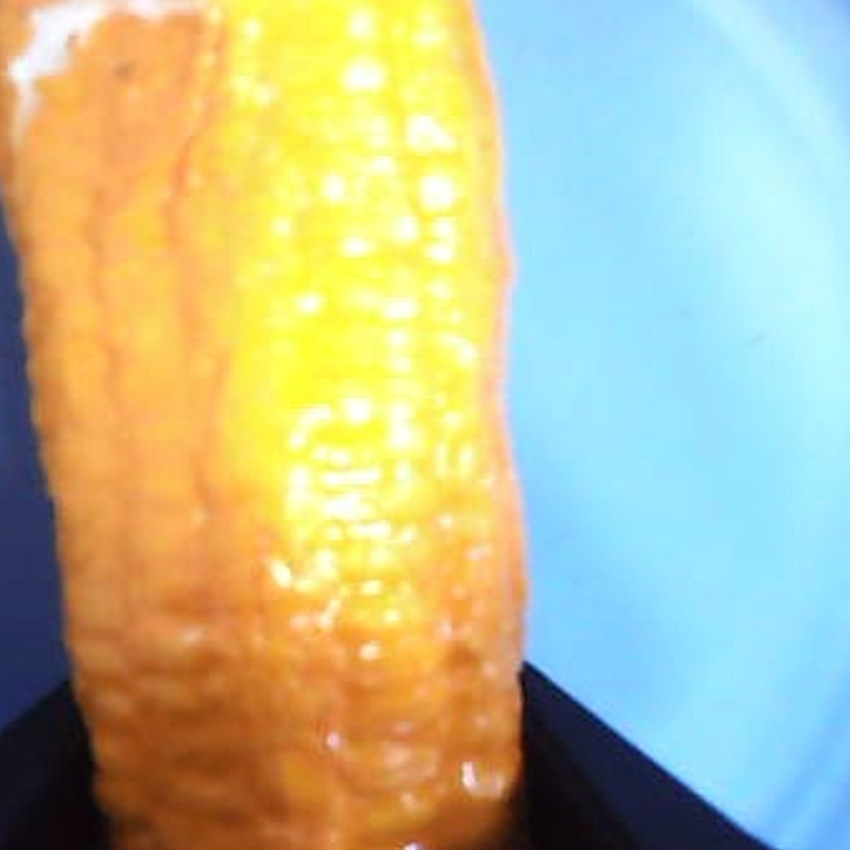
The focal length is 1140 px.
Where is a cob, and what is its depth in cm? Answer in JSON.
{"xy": [268, 422], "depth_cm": 9.3}
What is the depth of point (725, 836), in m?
0.084
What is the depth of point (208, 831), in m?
0.099
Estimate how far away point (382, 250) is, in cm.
9.5
